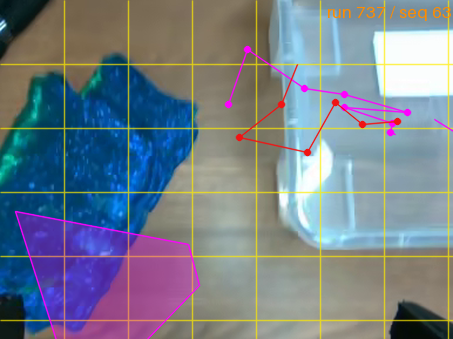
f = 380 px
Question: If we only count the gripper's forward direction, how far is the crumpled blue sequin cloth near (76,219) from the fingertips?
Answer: Around 0.211 m.

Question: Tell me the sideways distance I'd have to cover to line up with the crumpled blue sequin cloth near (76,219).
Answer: Left by 0.113 m.

